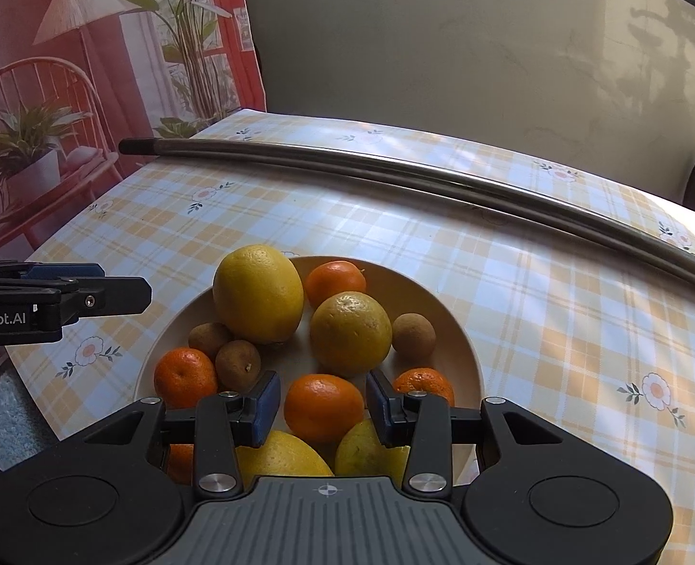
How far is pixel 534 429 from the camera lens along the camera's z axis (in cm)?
7.4

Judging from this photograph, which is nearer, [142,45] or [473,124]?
[142,45]

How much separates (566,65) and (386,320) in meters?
1.373

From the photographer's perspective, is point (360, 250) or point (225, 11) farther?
point (225, 11)

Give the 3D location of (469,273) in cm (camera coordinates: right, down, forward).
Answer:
(9.6, -0.7, 27.2)

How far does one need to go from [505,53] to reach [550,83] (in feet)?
0.667

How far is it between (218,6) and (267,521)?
1126 millimetres

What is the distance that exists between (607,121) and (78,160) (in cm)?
171.0

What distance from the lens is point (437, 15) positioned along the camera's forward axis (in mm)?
1063

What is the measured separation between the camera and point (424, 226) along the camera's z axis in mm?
318

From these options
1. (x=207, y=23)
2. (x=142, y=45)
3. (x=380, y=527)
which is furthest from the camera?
(x=207, y=23)

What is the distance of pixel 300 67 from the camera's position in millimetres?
1473

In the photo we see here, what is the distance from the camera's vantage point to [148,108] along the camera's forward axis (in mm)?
745

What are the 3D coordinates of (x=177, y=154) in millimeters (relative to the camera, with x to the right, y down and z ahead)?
(-263, -203, 490)

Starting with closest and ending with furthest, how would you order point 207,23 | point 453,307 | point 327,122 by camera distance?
point 453,307 < point 327,122 < point 207,23

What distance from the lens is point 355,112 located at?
152.2 cm

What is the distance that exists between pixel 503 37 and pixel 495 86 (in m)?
0.216

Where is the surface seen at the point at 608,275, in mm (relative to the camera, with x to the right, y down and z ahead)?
(235, -8, 259)

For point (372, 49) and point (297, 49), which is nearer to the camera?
point (372, 49)

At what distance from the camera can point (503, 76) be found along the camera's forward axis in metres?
1.119

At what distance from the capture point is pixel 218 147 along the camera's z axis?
44.8 centimetres

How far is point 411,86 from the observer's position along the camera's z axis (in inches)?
52.33

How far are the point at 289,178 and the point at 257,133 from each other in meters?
0.189
